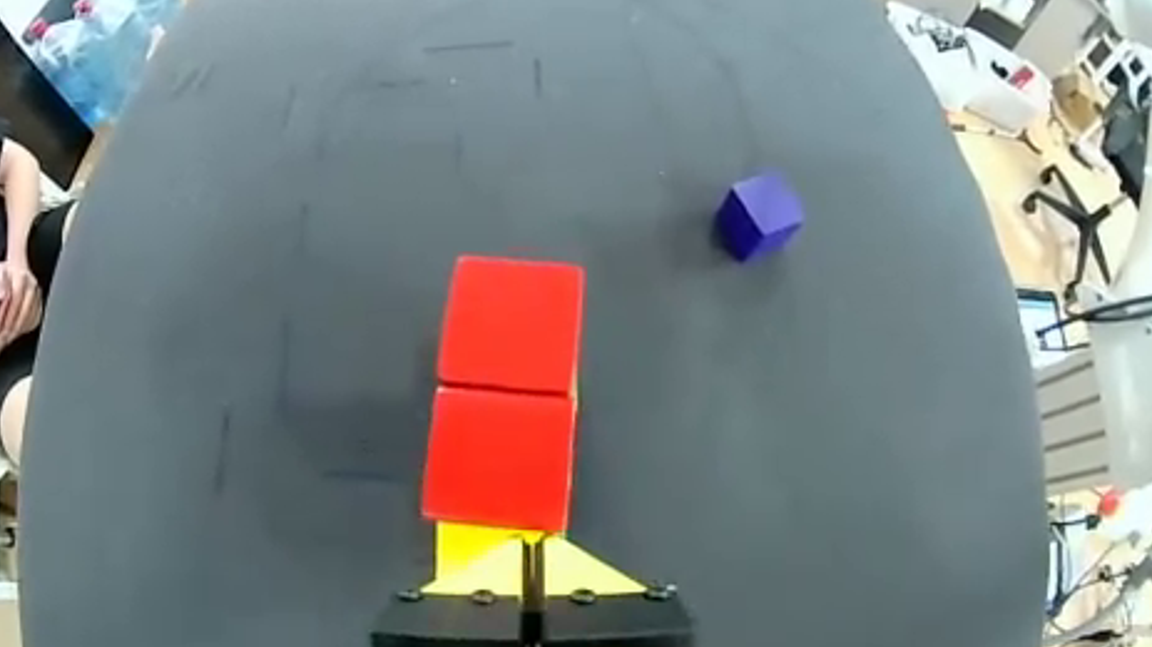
From the purple cube at 760,217, in which camera directions and by how much does the red cube at 498,466 lie? Left/right, up/down, forward/back please. Measure in cm. 11.7 centimeters left, then 8.7 centimeters down, then 12.1 centimeters back
Is the red cube at 498,466 too wide for the jaws at an opening of 6 centimeters? Nope
